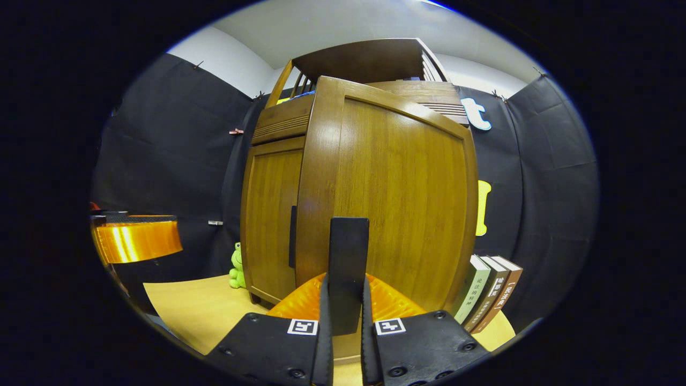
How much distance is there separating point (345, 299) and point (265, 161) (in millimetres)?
411

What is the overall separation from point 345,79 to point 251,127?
73.7cm

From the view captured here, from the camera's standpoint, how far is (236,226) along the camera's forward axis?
0.946 meters

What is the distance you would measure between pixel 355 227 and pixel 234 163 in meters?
1.122

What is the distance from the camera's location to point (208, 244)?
765 mm

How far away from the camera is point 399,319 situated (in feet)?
0.202

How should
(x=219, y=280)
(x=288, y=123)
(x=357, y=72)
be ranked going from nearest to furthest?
(x=288, y=123)
(x=219, y=280)
(x=357, y=72)

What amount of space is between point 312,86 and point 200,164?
814mm

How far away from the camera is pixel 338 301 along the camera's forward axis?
0.360ft

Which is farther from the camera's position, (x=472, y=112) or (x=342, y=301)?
(x=472, y=112)

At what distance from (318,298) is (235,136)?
1.253 metres

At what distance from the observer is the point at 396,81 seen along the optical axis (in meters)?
0.299

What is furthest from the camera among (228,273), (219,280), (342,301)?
(228,273)

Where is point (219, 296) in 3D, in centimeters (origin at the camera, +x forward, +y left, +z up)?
(43.1, 49.6, -44.6)

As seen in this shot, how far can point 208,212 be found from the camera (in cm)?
78.9

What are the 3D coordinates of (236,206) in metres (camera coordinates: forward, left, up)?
(0.945, 0.695, -0.069)

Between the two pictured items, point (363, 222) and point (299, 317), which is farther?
point (363, 222)

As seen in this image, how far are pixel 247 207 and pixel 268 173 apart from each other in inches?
4.73

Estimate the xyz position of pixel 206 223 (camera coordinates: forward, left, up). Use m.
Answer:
(0.764, 0.821, -0.176)

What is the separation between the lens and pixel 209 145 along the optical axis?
761mm

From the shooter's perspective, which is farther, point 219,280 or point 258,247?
point 219,280

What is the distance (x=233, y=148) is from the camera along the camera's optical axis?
0.945 meters

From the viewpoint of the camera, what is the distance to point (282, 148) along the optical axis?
388 millimetres
